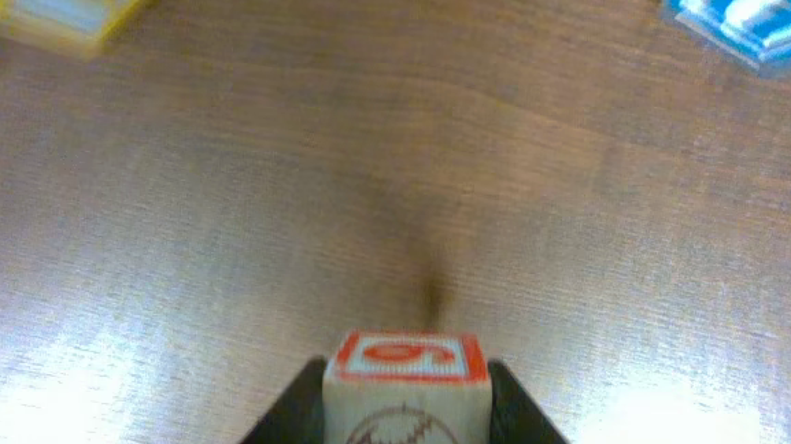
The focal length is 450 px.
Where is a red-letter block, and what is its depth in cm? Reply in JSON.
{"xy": [406, 381], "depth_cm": 7.3}
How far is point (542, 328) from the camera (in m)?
0.116
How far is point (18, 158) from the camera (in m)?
0.125
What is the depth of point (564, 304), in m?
0.115
